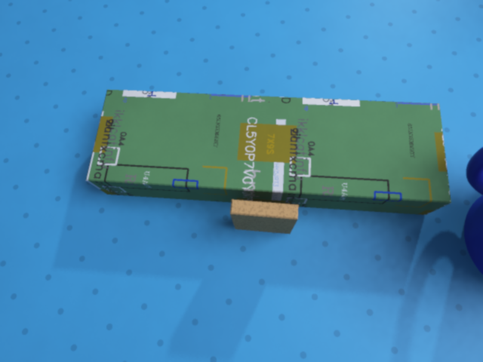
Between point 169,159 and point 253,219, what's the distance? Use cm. 7 cm
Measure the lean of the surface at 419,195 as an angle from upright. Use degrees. 89°
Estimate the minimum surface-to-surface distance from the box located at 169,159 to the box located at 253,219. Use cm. 1 cm
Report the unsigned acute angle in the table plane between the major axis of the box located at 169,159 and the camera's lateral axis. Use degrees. 4°
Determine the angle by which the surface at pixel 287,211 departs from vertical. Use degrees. 90°
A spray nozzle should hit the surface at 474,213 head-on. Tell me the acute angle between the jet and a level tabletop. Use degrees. 2°
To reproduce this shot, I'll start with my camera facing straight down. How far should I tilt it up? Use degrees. 19°
